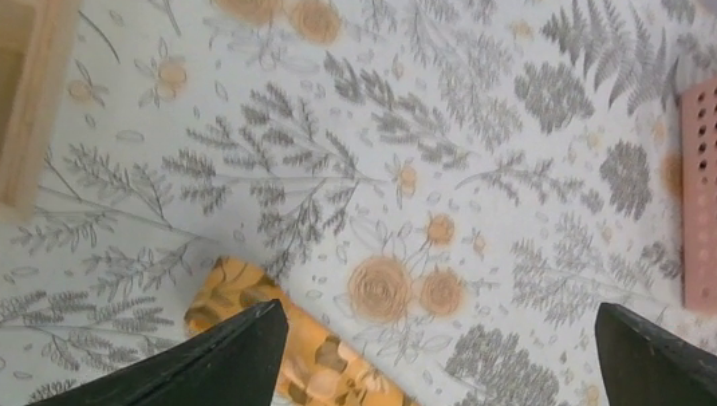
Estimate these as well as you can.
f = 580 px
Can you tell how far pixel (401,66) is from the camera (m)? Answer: 0.367 m
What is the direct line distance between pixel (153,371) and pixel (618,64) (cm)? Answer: 44.7 cm
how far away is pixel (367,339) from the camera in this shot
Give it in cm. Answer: 32.6 cm
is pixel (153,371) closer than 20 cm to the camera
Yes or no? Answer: yes
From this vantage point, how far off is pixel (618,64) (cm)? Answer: 44.8 cm
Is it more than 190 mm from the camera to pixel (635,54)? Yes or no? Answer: yes
